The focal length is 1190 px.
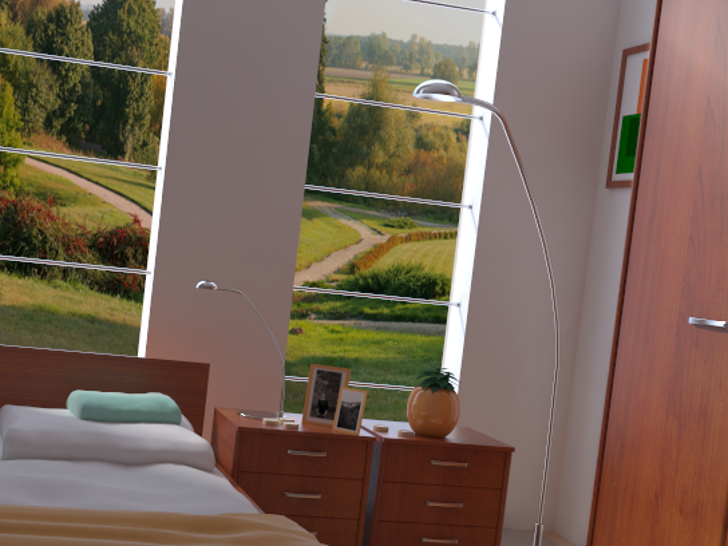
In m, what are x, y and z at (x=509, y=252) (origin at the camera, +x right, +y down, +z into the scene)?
(0.54, -0.08, 4.55)

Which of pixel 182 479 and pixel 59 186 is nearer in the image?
pixel 182 479

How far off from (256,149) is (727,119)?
172 cm

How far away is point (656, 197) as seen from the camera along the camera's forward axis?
3373 mm

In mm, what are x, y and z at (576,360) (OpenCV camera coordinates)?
(809, 338, 4645)

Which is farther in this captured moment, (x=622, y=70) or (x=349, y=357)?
(x=349, y=357)

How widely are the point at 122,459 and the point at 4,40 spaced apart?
3.32 m

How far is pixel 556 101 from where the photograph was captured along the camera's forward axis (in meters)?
4.58

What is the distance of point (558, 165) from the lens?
181 inches

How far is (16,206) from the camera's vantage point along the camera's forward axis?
19.6 ft

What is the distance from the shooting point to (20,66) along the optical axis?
595cm

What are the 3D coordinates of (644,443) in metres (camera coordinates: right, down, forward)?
(0.75, 0.46, 3.29)

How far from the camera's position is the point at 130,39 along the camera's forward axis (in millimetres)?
6119

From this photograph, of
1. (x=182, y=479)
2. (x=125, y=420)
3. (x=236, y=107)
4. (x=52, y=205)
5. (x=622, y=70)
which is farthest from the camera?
(x=52, y=205)

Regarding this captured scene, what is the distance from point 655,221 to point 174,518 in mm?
1598

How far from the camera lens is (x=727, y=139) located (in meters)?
3.09

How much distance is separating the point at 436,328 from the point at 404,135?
1.03m

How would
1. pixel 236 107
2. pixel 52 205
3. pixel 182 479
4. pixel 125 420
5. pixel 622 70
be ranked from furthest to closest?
pixel 52 205 > pixel 622 70 > pixel 236 107 > pixel 125 420 > pixel 182 479

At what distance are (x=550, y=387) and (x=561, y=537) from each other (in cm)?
57

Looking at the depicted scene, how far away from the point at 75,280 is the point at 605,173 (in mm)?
2863

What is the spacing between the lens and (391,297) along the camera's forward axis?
4.50 m

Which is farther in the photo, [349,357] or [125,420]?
[349,357]

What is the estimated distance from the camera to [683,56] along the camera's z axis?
3.33 metres
